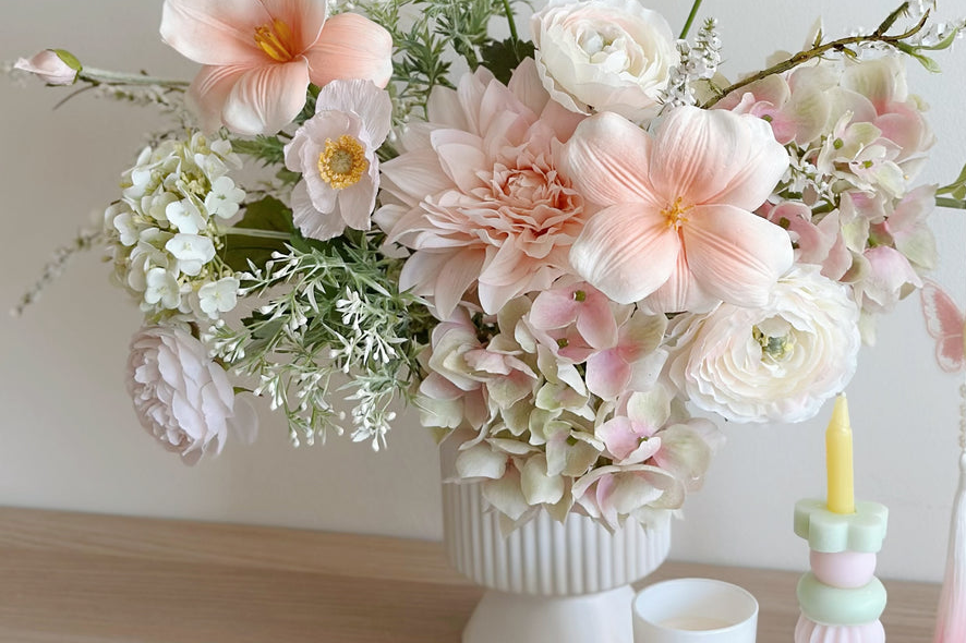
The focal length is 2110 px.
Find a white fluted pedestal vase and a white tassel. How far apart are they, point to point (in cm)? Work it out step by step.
White fluted pedestal vase: pixel (548, 589), depth ≈ 104.0 cm
White tassel: pixel (962, 574), depth ≈ 104.8 cm
Offset in the image plane ≈ 20.5 cm
Depth offset = 104.8 - 104.0 = 0.8 cm
Total distance = √(offset in the image plane² + depth offset²) = √(20.5² + 0.8²) = 20.5 cm
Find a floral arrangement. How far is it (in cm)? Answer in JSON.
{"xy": [518, 149], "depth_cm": 94.5}
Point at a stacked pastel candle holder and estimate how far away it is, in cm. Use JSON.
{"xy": [838, 623], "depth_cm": 96.2}
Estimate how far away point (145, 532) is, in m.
1.244
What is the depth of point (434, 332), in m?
0.964
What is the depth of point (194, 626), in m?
1.128
